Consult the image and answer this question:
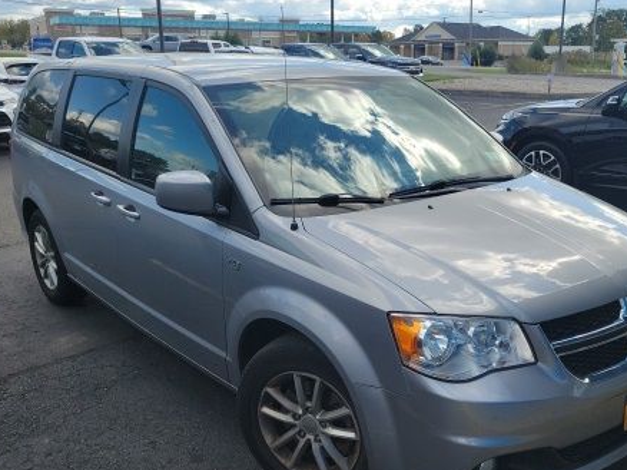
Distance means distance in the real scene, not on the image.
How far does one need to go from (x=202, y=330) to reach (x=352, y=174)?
1023 millimetres

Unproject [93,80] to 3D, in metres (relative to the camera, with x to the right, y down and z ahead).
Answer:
(-1.32, -0.93, 4.72)

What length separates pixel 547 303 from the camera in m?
2.66

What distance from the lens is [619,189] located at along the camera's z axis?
7.85 metres

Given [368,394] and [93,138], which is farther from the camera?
[93,138]

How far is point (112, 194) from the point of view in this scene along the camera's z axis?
4.24 metres

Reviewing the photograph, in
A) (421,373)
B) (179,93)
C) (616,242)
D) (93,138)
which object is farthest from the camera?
(93,138)

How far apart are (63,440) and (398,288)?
2013 millimetres

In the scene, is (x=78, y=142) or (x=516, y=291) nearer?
(x=516, y=291)

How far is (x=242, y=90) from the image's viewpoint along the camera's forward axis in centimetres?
377

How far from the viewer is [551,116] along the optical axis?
8291 millimetres

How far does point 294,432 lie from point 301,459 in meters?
0.13

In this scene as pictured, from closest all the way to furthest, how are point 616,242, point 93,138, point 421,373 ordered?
point 421,373
point 616,242
point 93,138

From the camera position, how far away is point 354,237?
301 cm

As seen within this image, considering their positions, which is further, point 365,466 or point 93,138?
point 93,138

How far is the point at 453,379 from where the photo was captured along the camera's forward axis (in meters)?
2.55

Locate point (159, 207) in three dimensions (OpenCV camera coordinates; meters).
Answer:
(-0.73, -0.13, 3.70)

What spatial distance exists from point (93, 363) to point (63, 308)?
41.2 inches

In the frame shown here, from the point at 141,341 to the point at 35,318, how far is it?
0.95 m

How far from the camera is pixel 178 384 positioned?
429cm

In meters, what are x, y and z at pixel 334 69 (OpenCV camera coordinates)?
(0.12, -0.91, 4.23)

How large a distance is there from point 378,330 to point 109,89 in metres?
2.58

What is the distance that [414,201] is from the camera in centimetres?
341
